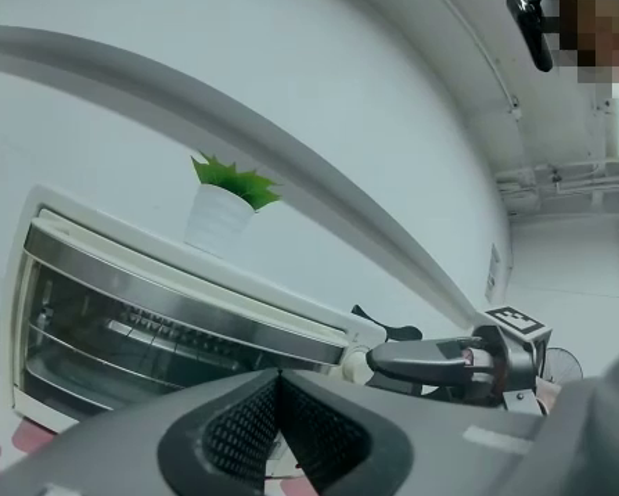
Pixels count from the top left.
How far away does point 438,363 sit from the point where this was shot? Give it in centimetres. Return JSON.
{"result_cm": 13.2}
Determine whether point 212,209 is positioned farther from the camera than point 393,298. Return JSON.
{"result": false}
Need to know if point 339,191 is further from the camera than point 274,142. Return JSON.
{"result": true}
